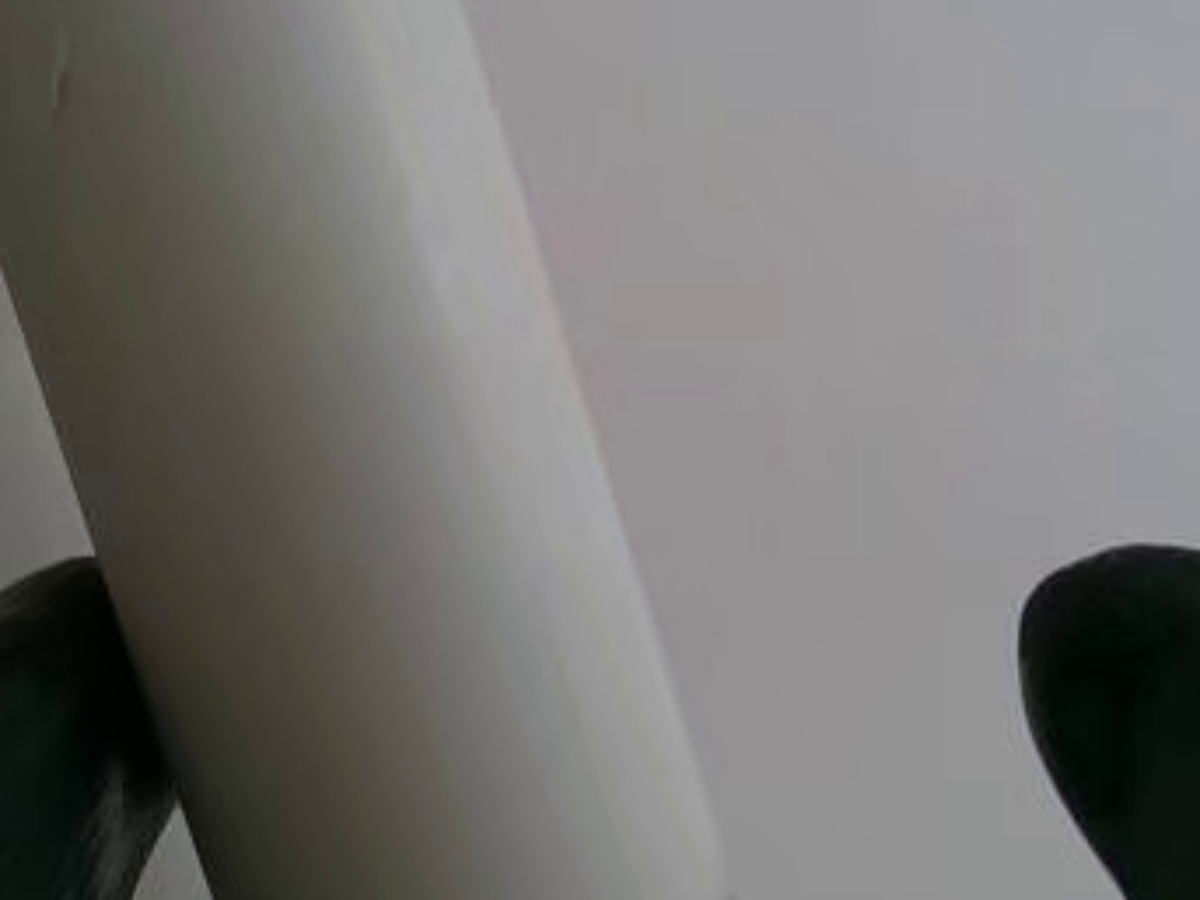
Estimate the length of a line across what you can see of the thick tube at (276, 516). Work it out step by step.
Physical span ≈ 2.9 cm
Endpoints: (108, 571), (584, 417)
Span in pixels = sqrt((584 - 108)^2 + (571 - 417)^2) = 500 px
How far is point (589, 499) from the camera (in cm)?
8.3
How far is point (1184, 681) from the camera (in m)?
0.08
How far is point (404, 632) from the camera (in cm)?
7.5
